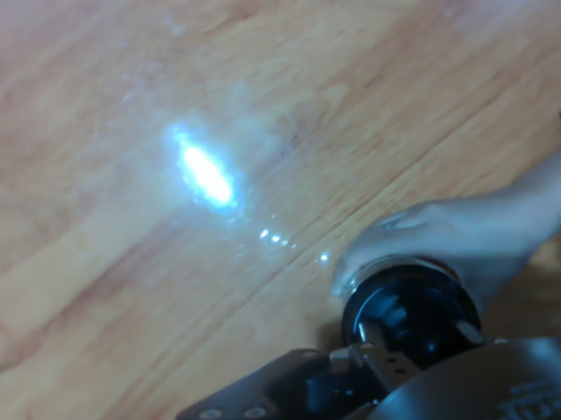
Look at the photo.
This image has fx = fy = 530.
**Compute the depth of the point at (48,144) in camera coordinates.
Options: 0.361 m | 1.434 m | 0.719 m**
0.361 m

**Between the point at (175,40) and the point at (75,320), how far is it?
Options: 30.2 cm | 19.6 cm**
19.6 cm

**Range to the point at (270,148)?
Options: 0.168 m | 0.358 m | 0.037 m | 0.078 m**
0.358 m

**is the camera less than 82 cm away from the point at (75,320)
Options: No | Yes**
Yes

